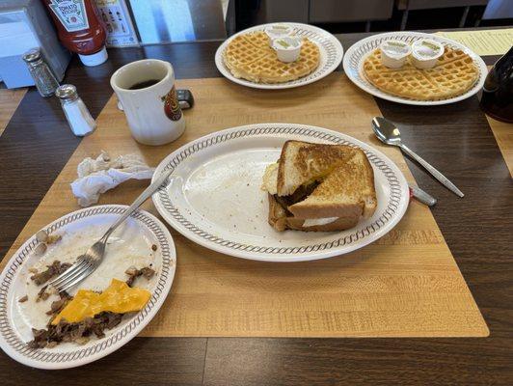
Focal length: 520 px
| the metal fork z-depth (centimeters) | 56.7 |
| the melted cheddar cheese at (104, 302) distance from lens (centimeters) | 51.3 |
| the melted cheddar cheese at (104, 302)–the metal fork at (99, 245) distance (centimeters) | 7.7 |
